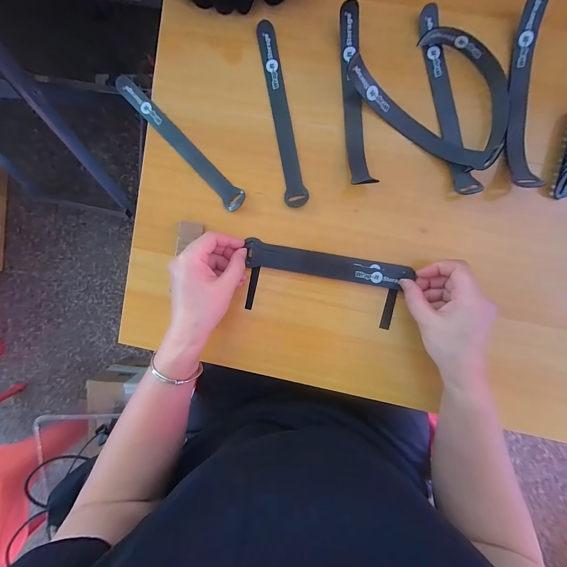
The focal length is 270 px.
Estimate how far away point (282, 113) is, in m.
0.301
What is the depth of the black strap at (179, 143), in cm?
31.3
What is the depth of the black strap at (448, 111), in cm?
29.1
